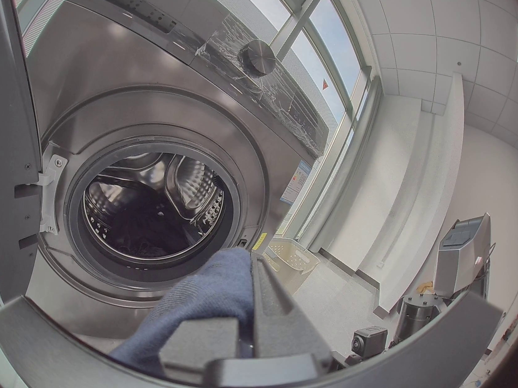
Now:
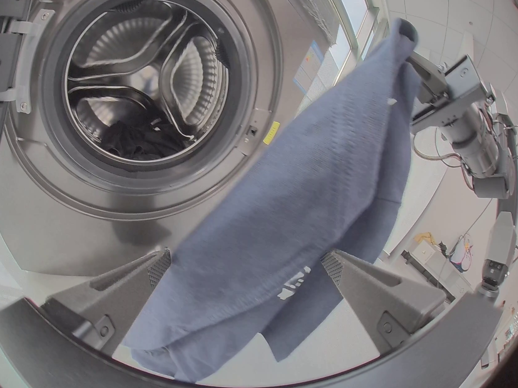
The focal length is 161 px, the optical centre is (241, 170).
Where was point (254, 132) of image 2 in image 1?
[244, 243]
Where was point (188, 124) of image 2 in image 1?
[188, 208]
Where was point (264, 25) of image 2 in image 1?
[254, 163]
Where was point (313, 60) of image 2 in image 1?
[300, 176]
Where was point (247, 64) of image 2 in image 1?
[238, 199]
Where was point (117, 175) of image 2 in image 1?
[130, 279]
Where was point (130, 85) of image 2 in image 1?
[137, 179]
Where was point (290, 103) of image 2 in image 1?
[277, 215]
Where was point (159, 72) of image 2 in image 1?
[164, 168]
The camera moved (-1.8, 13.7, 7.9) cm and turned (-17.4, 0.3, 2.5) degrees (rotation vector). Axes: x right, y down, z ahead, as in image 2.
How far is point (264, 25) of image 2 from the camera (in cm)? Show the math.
Match in image 1: (254, 163)
Lens distortion: too large to triangulate
Estimated depth ~ 21.3 cm
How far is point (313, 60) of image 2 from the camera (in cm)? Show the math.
Match in image 1: (300, 176)
Lens distortion: too large to triangulate
Estimated depth ~ 30.2 cm
